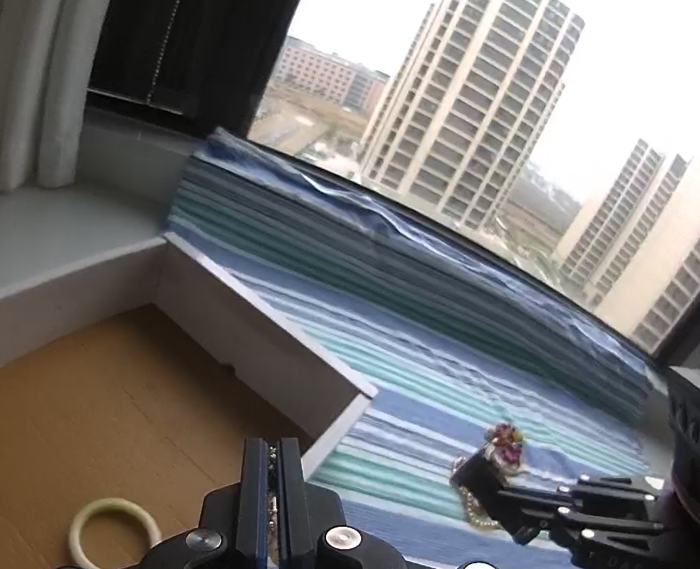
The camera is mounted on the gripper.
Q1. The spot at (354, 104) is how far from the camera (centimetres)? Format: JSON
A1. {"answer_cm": 84.1}

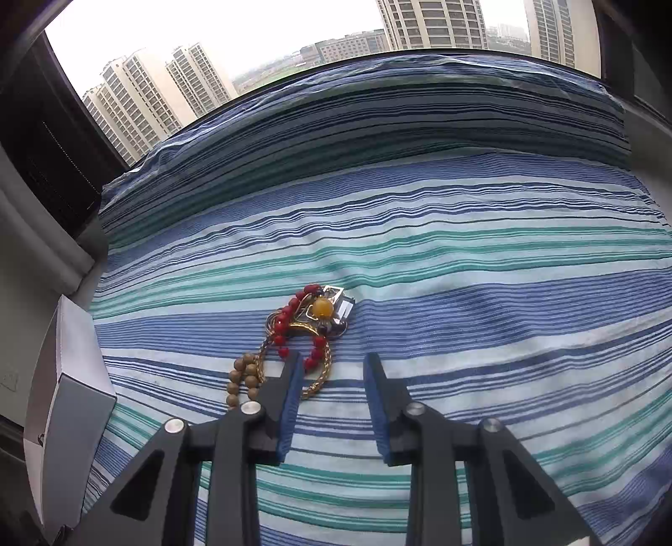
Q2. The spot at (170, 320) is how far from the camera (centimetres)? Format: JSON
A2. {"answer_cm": 28.7}

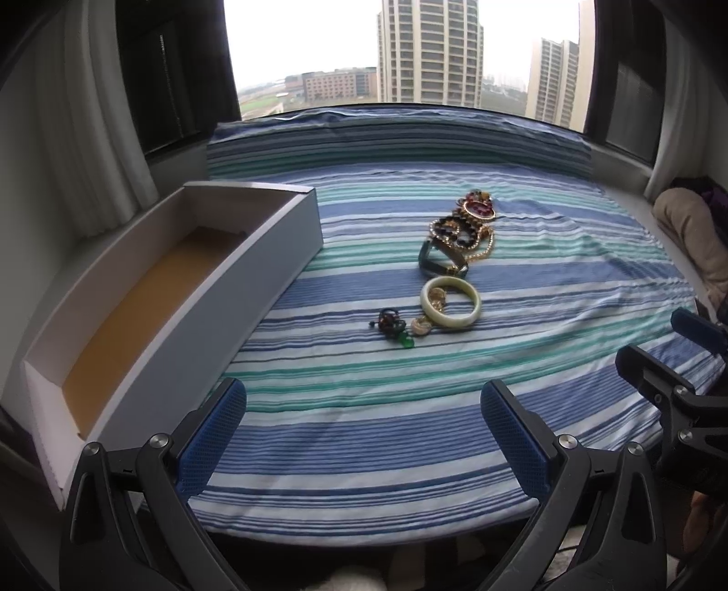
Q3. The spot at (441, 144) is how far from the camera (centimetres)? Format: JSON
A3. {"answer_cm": 63.6}

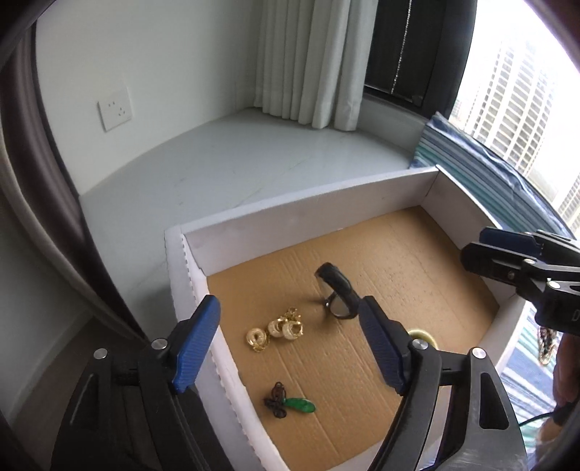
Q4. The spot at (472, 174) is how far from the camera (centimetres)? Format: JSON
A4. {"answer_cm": 46.8}

